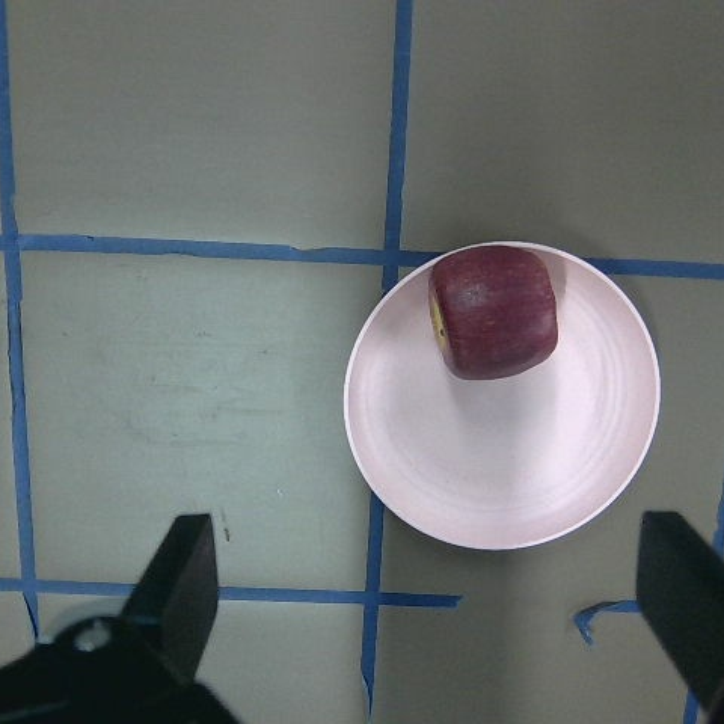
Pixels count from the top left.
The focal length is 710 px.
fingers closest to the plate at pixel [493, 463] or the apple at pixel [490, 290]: the apple
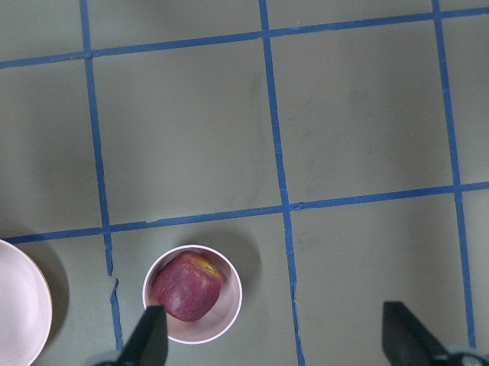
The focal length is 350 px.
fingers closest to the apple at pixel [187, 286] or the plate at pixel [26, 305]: the apple
